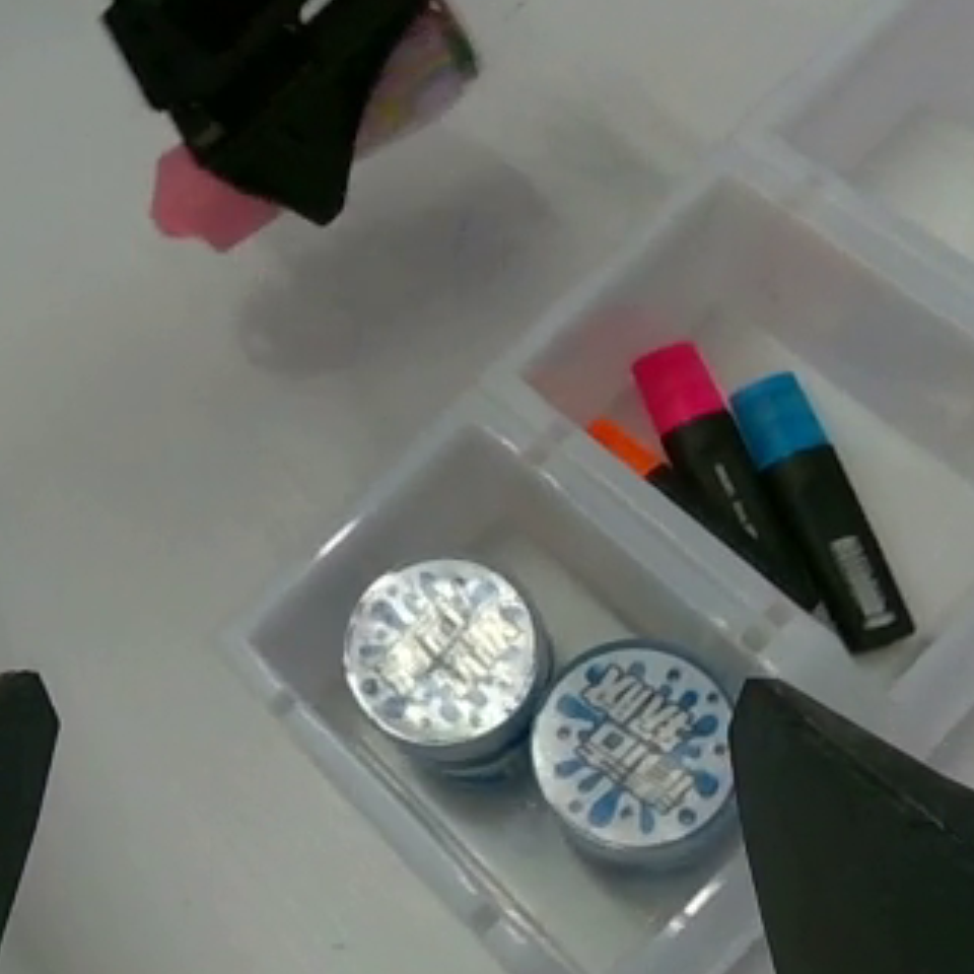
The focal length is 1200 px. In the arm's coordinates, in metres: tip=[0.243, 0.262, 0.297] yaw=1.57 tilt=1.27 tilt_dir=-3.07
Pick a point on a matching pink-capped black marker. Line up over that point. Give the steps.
Matching pink-capped black marker: at (704, 451)
Going straight down, the gripper lands at: (606, 914)
Offset right in the picture ≈ 0.045 m
Offset up in the picture ≈ 0.158 m
Picture right, in the arm's axes = (cos(yaw), sin(yaw)) = (cos(1.57), sin(1.57)) = (0.001, 1.000)
Picture up, in the arm's axes = (-sin(yaw), cos(yaw)) = (-1.000, 0.001)
Move = offset right × picture right + offset up × picture up = 0.045 × (0.001, 1.000) + 0.158 × (-1.000, 0.001) = (-0.158, 0.045) m
Target = tip + move = (0.243, 0.262) + (-0.158, 0.045) = (0.085, 0.307) m
Distance to move = √((-0.158)² + 0.045²) = 0.164 m
Already lined up (within 0.02 m)? 0.164 ≥ 0.02, so no
